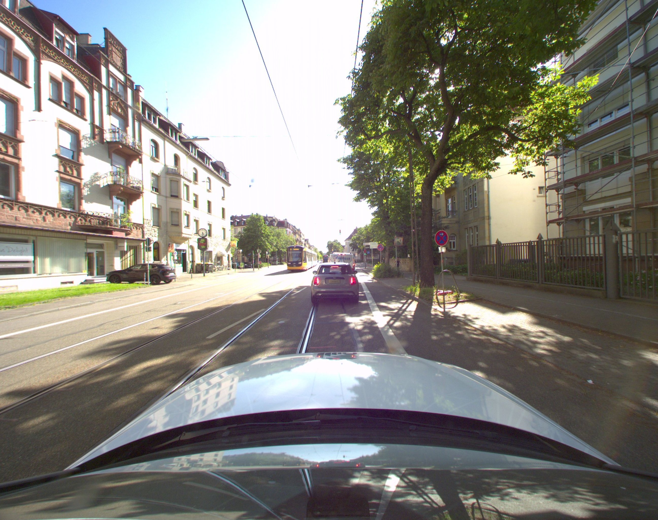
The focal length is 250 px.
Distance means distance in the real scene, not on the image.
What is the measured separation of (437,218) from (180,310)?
27.8 meters

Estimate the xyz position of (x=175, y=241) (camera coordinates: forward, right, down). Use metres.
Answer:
(27.90, -17.91, -1.89)

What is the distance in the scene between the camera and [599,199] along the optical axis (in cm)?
1297

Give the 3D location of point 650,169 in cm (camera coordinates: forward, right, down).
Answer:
(1065, 1370, -381)

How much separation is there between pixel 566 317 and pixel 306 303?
7096 mm

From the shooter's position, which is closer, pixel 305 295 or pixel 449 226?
pixel 305 295

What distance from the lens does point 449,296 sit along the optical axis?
9062 millimetres

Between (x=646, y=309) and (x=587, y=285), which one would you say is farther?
(x=587, y=285)

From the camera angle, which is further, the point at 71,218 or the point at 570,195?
the point at 71,218

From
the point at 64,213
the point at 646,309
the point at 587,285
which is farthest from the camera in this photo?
the point at 64,213

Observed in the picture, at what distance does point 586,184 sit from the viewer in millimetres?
13784

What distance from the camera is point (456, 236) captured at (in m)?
27.0

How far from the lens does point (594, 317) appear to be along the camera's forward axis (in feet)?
18.3

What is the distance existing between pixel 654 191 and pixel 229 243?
152ft

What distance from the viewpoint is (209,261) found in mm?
37231

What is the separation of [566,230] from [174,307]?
64.2 ft

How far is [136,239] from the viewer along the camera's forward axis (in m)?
21.6

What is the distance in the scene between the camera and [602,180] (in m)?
13.0

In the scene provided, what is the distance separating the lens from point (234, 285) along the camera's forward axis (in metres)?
16.3

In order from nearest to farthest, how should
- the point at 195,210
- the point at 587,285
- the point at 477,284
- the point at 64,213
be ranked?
1. the point at 587,285
2. the point at 477,284
3. the point at 64,213
4. the point at 195,210

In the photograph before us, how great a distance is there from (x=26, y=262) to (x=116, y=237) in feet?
16.5

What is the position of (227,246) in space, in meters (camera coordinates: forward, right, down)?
(42.74, -18.48, -2.00)

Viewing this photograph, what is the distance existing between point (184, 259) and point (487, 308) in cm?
3220
